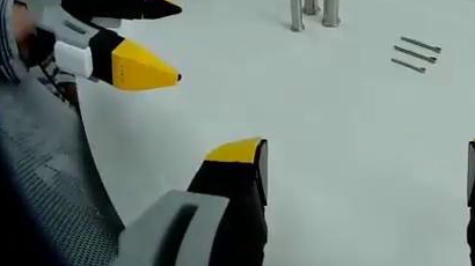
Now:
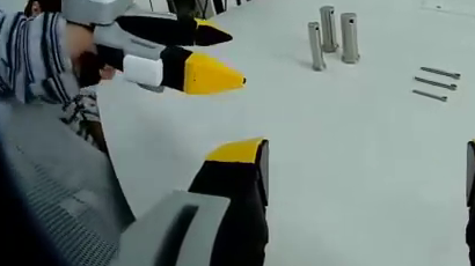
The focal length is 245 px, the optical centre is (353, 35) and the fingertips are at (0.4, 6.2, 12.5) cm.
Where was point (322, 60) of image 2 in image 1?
[301, 21]
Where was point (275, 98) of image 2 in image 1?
[249, 58]
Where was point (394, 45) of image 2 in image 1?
[376, 13]
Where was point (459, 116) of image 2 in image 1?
[439, 90]
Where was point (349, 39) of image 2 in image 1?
[330, 2]
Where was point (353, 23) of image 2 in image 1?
out of view
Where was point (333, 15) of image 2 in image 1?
out of view
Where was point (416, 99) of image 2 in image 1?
[395, 69]
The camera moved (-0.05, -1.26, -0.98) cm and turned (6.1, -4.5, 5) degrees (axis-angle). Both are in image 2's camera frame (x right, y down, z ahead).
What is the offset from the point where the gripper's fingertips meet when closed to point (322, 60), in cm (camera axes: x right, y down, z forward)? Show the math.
Match in image 1: (301, 21)
Lens distortion: small
Without the rotation = (301, 21) rotated by (-6.1, 4.5, -5) degrees = (321, 51)
Parallax in y = 51 - 60 = -9 px, too small to triangulate
Depth by eye ~ 31.4 cm
Right of the camera ~ -4.1 cm
Down from the camera ~ 3.3 cm
From the fingertips = (right, down, depth) - fingertips = (-4.1, 3.3, 31.4) - (0.4, 6.2, 12.5) = (-4.5, -2.9, 18.9) cm
Would closing now pinch that exact spot? no
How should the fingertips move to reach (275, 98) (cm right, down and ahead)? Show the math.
Match in image 1: (249, 58)
Lens distortion: small
Without the rotation = (249, 58) rotated by (-6.1, 4.5, -5) degrees = (273, 92)
Parallax in y = 92 - 98 = -6 px, too small to triangulate
Depth by eye ~ 25.9 cm
Right of the camera ~ -8.9 cm
Down from the camera ~ 7.2 cm
From the fingertips = (right, down, depth) - fingertips = (-8.9, 7.2, 25.9) - (0.4, 6.2, 12.5) = (-9.3, 1.0, 13.4) cm
Would closing now pinch that exact spot? no
